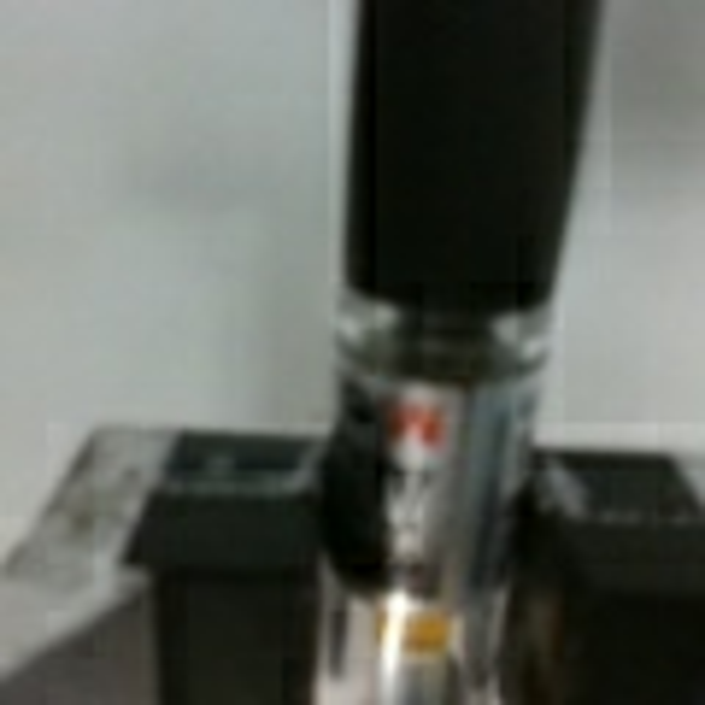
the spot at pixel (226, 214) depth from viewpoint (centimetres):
9.6
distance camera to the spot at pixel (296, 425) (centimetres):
11.1
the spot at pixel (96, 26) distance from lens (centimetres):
8.7
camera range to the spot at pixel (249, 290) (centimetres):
10.1
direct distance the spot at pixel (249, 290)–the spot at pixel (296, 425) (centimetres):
1.9
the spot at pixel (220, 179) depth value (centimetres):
9.4
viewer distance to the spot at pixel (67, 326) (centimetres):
10.5
